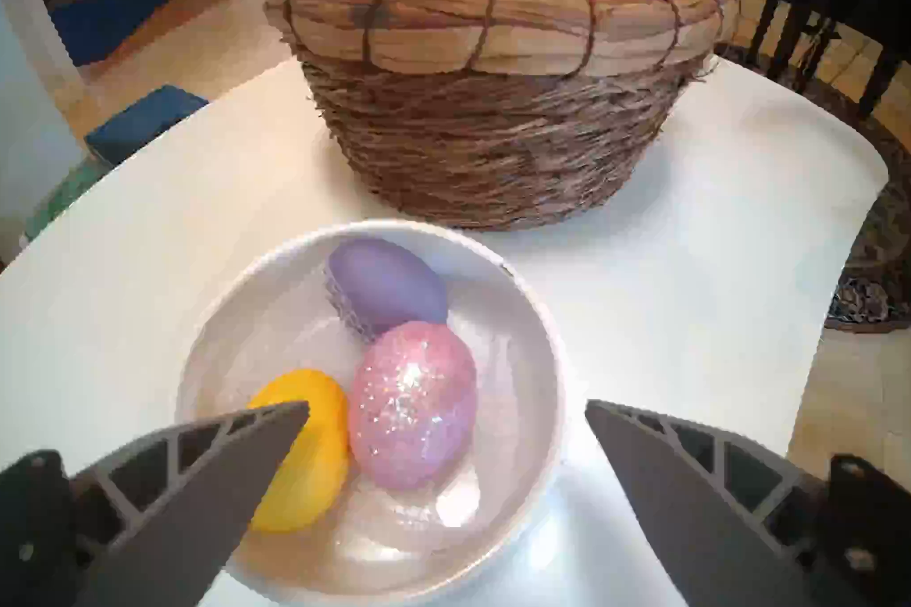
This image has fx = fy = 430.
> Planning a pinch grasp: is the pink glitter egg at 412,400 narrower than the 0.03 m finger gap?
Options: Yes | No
No
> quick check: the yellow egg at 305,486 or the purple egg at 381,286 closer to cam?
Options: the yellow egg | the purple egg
the yellow egg
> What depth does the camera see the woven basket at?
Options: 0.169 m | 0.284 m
0.169 m
